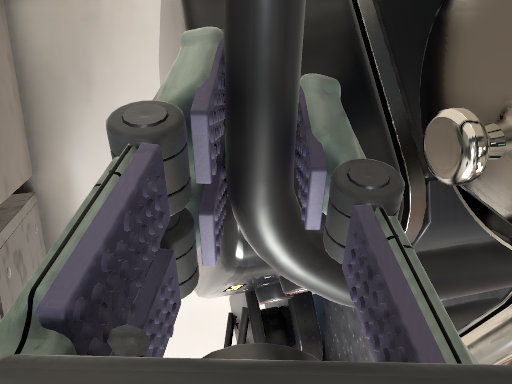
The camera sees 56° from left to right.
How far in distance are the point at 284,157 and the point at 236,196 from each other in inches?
0.67

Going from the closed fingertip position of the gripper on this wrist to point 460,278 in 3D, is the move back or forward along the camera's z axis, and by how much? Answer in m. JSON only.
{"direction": "forward", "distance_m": 0.037}

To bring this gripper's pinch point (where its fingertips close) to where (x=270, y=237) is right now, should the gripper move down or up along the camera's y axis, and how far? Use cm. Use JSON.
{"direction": "down", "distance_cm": 2.9}

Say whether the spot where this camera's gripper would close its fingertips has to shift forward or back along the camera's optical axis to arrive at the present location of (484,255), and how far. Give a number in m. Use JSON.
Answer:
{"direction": "forward", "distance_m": 0.043}

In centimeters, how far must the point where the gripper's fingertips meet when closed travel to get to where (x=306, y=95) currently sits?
1.6

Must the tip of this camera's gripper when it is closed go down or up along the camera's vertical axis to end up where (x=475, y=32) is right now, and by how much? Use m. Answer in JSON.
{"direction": "up", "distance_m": 0.034}

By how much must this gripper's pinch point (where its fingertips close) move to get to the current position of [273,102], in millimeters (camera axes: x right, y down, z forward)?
(3, -5, -19)

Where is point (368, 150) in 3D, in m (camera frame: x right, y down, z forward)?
(0.069, -0.025, 0.295)

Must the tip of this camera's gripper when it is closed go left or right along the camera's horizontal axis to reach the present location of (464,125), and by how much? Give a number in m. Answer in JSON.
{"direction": "right", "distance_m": 0.058}

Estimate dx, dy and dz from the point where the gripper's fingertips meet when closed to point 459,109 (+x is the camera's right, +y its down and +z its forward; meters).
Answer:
(0.059, -0.008, 0.011)

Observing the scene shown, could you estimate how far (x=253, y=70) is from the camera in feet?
0.358

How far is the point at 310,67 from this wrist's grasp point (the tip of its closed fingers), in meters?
0.187

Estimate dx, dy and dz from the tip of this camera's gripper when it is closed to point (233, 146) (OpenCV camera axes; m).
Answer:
(-0.007, 0.005, -0.010)

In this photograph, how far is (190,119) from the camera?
9.6 centimetres

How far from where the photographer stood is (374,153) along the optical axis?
29.5 cm

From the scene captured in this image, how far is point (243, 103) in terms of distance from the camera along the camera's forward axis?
11.4 cm

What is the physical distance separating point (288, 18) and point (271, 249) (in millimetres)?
63

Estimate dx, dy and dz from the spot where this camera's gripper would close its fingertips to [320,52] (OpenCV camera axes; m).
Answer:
(0.040, -0.073, 0.178)

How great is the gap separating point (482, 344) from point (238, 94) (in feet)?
0.522

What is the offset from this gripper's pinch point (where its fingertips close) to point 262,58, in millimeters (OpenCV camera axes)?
(0, -13, -24)
